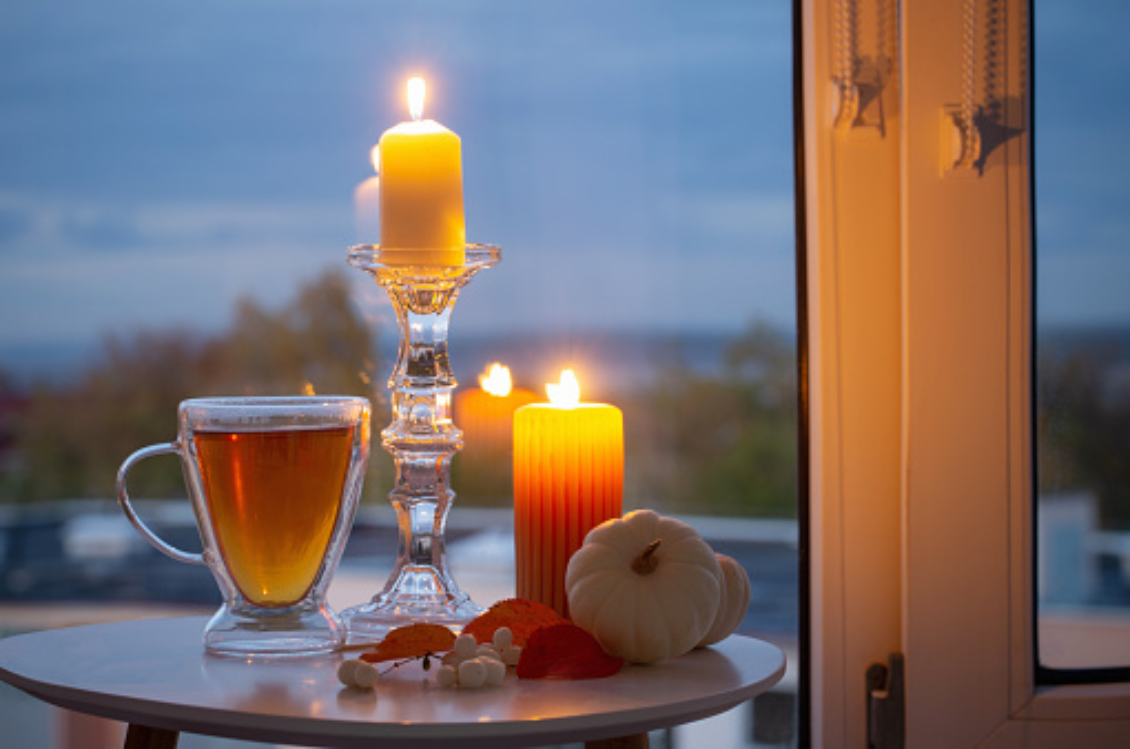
### Can you tell whether the white pumpkin @ (643, 586) is broader than 0.03 metres?
Yep

### What's the cup handle @ (134, 515)'s width?
0.039 metres

### The crystal candle holder @ (422, 444) — real length?
0.177 metres

### Longest side of the cup handle @ (134, 515) — how long?
0.056 metres

### 0.06 metres of clearance, enough for the double-walled glass mug @ (269, 512)?
Nope

### How long is the orange ribbed candle @ (561, 486) in actual size?
0.112 metres

### I'd like to know the width of the orange ribbed candle @ (561, 486).
0.054 metres

